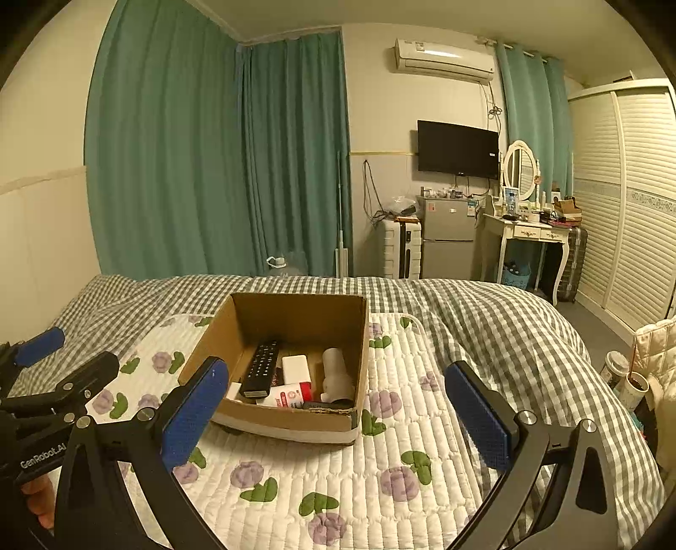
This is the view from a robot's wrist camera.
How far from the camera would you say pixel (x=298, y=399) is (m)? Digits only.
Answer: 0.312
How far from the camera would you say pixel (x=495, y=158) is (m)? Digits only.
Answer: 1.703
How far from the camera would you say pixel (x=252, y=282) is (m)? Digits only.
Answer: 0.649
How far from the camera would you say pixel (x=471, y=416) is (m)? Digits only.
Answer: 0.076
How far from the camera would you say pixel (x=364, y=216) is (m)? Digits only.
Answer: 2.129
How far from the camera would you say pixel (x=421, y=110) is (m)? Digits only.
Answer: 1.717
